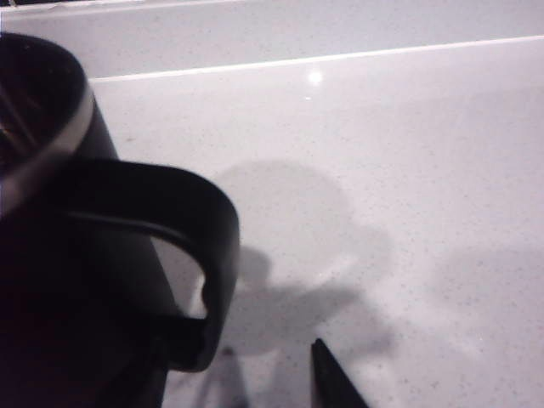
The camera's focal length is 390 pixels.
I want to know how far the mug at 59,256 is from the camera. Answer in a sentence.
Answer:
The mug at 59,256 lies at roughly 8.4 cm from the camera.
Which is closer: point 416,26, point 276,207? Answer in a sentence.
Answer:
Between point 416,26 and point 276,207, the one closer to the camera is point 276,207.
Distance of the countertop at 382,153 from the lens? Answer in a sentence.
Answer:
Looking through the camera, the countertop at 382,153 is about 24.5 cm away.
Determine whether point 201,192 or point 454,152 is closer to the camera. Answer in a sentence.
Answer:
Between point 201,192 and point 454,152, the one closer to the camera is point 201,192.
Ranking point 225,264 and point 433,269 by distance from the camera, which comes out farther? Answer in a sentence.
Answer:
Of point 225,264 and point 433,269, the more remote from the camera is point 433,269.
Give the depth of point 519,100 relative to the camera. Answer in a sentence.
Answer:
The camera is separated from point 519,100 by 28.4 cm.
